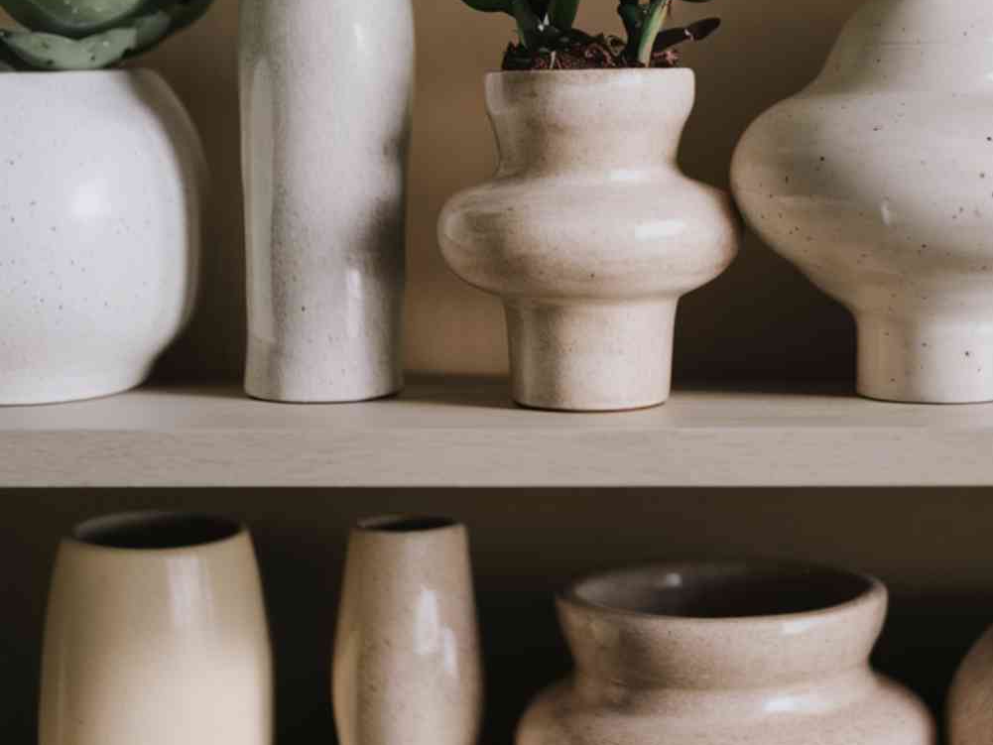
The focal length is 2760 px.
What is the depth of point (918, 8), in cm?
102.0
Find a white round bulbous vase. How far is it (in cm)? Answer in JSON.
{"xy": [942, 160], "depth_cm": 97.9}
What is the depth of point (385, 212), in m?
1.027
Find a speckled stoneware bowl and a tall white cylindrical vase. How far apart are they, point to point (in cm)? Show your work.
Speckled stoneware bowl: at (723, 731), depth ≈ 97.9 cm
Tall white cylindrical vase: at (325, 124), depth ≈ 101.6 cm
Gap in the image plane ≈ 25.9 cm
Depth gap = 101.6 − 97.9 = 3.7 cm
Total distance = √(gap in the image plane² + depth gap²) = √(25.9² + 3.7²) = 26.2 cm
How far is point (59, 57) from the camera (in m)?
1.024
